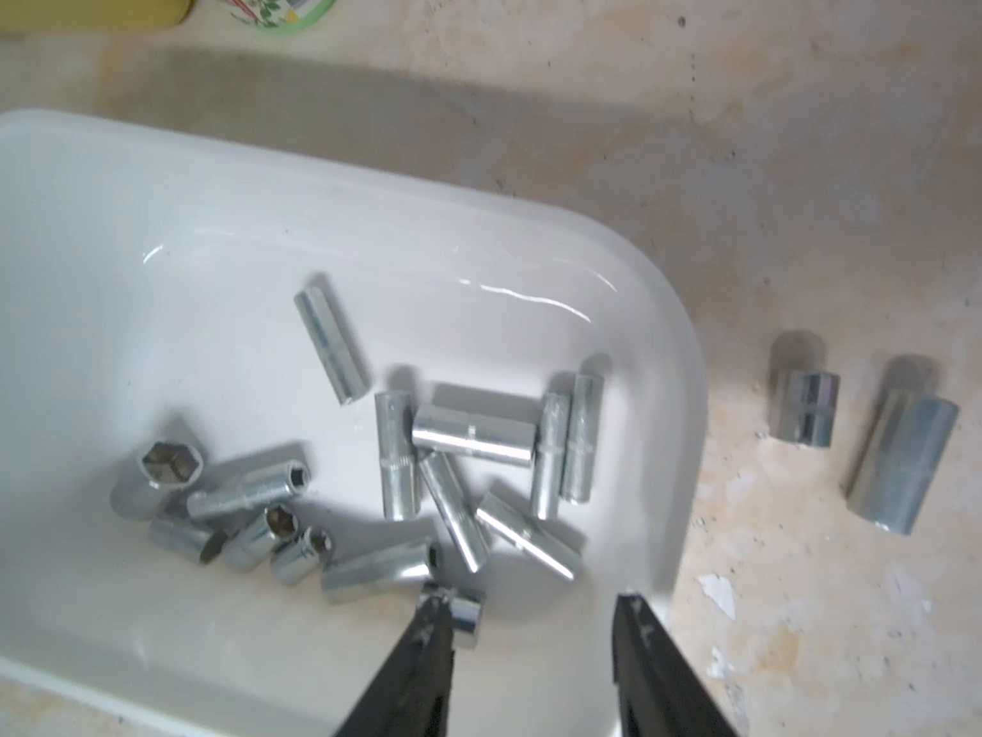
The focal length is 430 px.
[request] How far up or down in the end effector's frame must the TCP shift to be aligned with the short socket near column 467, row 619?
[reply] Shift 2.8in down.
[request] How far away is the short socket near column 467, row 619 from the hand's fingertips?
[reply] 3.6in from the fingertips.
